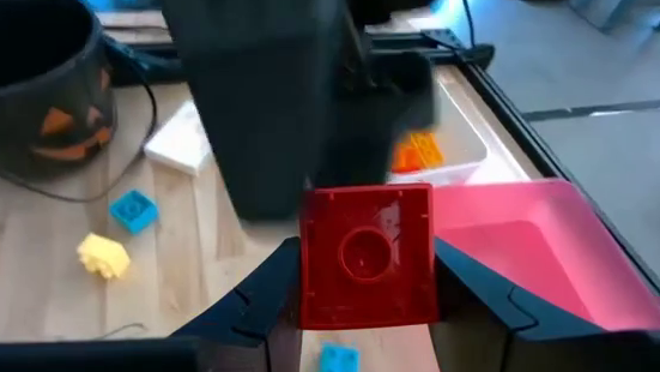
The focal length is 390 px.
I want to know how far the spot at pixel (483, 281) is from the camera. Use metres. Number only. 0.077
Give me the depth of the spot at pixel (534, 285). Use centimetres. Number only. 42.0
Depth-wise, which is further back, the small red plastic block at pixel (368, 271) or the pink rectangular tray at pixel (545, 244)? pink rectangular tray
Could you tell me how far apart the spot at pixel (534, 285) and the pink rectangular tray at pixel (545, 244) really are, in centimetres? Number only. 6.2
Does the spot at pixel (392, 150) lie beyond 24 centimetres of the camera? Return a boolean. False
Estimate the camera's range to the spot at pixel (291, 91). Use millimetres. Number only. 69
